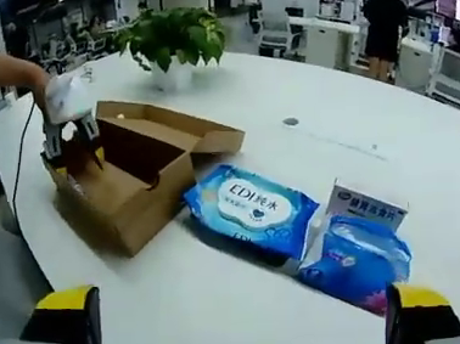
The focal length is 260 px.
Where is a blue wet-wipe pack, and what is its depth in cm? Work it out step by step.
Pixel: (251, 209)
Edges: (193, 187), (307, 229)
Apparent size = √((307 - 193)² + (229 - 187)²) = 121 px
Real size ≈ 17.3 cm
Depth = focal length · real size / apparent size = 260 · 17.3 / 121 = 37.2 cm
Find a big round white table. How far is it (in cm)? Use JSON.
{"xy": [253, 316], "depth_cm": 26.7}
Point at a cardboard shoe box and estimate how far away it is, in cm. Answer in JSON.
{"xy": [138, 176], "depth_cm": 46.6}
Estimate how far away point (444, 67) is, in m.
1.70
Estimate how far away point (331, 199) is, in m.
0.36
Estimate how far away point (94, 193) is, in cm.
43.0
